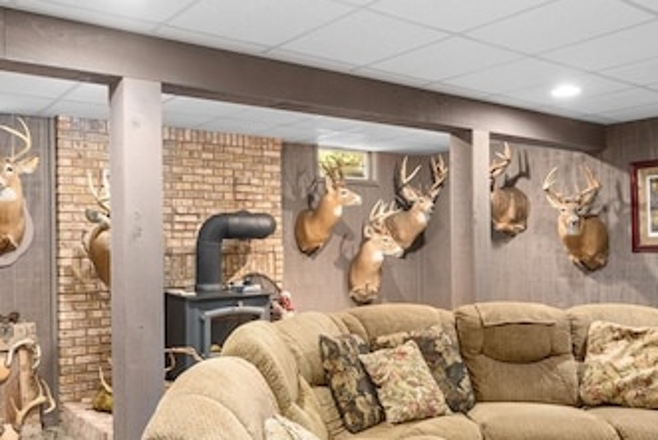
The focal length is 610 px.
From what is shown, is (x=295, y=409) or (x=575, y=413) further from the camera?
(x=575, y=413)

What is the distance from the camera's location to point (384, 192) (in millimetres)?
7101

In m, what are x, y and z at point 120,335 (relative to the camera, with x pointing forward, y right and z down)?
(2.96, -1.06, 0.58)

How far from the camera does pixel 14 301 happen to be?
4481 mm

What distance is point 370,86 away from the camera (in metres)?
4.20

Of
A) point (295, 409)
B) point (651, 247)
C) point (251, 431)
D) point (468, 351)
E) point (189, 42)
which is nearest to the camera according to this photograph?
point (251, 431)

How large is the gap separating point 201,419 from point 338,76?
2779 mm

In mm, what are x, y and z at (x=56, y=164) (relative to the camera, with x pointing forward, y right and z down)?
(4684, -2198, -451)

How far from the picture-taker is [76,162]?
186 inches

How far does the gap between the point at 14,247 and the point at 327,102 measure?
2.64m

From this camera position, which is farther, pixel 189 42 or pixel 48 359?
pixel 48 359

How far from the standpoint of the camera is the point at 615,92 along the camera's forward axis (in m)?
4.86

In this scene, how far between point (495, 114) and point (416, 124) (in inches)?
34.5

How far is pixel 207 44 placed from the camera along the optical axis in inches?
129

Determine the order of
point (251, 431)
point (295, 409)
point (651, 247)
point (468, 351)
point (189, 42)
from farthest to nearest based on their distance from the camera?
point (651, 247), point (468, 351), point (189, 42), point (295, 409), point (251, 431)

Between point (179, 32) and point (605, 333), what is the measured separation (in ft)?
10.1

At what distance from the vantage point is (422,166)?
24.1 feet

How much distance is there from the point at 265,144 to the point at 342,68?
2146mm

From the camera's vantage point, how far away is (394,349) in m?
3.62

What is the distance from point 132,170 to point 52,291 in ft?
7.26

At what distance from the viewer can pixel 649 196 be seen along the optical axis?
231 inches

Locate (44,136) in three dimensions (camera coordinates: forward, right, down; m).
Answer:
(4.67, -2.29, -0.67)

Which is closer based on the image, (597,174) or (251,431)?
(251,431)
